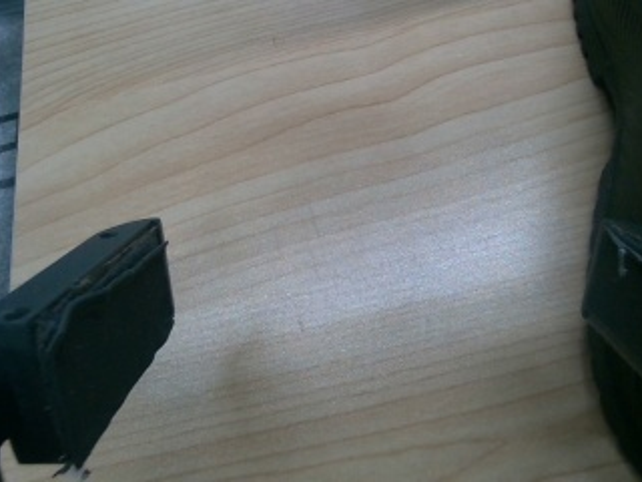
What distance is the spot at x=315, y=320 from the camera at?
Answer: 12.2 cm or so.
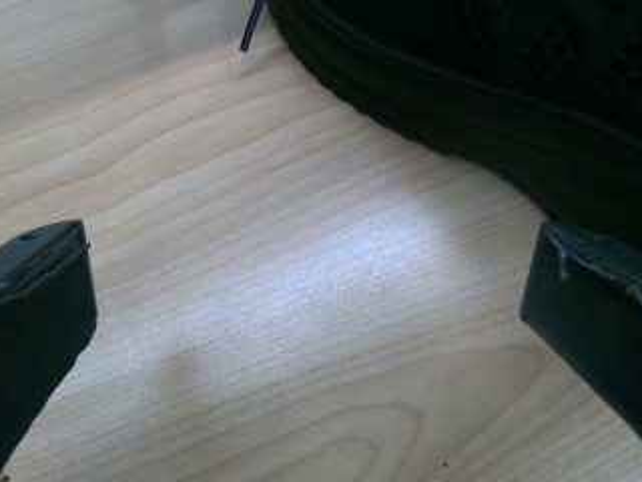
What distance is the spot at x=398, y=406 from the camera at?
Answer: 11.6 cm or so.
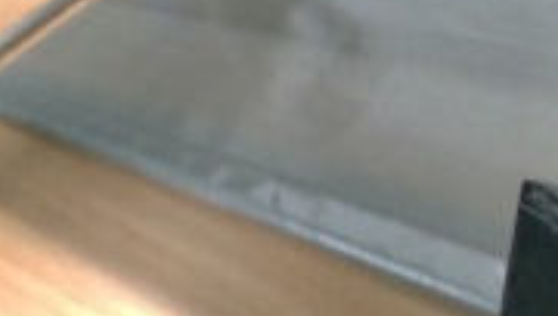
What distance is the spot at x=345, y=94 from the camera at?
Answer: 35.9 cm or so.
